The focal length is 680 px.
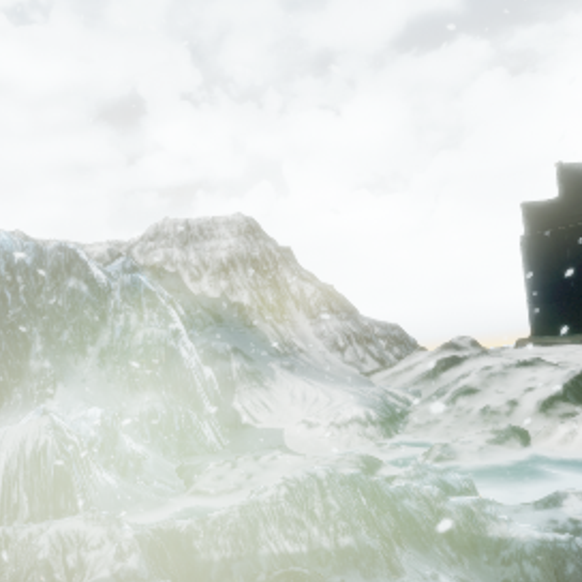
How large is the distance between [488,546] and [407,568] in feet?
2.92

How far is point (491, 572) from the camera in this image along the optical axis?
16.7 feet

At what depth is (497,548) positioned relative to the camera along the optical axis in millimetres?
5270

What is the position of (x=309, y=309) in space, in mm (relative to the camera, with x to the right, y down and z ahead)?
(423, 557, 18299)

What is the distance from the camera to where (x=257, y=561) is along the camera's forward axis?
4433mm

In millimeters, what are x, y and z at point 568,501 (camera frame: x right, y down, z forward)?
(2598, 2021, 6541)

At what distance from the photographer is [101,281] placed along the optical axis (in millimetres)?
16262

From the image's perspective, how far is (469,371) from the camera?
13.7m

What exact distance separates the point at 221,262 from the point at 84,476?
10361 millimetres

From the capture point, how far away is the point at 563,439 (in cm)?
1002

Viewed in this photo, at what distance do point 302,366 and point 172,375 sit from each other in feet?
12.8

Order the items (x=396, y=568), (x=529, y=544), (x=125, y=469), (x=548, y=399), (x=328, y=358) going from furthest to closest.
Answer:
(x=328, y=358), (x=548, y=399), (x=125, y=469), (x=529, y=544), (x=396, y=568)

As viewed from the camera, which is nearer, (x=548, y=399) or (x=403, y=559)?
(x=403, y=559)

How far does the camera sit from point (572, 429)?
33.0 ft

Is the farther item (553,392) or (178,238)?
(178,238)

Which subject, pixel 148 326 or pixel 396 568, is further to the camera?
pixel 148 326

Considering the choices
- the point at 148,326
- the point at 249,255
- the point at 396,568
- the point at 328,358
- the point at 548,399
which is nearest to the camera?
the point at 396,568

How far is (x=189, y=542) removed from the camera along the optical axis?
4555mm

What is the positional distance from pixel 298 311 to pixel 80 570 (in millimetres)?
14244

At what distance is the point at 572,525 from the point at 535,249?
43.7 ft

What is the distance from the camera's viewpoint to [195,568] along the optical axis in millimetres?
4394

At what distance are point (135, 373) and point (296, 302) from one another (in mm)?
6195

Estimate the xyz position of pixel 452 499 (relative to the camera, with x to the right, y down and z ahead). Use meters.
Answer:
(1.32, 1.75, 5.67)
